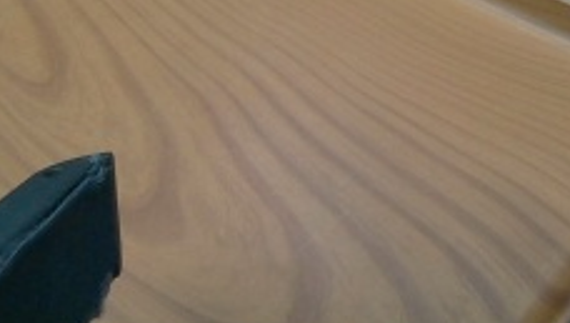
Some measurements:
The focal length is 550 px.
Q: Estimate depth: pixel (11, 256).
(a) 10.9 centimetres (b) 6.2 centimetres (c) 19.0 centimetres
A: b
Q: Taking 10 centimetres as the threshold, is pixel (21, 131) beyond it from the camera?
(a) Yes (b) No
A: a
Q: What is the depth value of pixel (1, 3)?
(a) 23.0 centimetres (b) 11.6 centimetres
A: a
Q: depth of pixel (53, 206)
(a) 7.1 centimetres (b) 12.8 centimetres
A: a
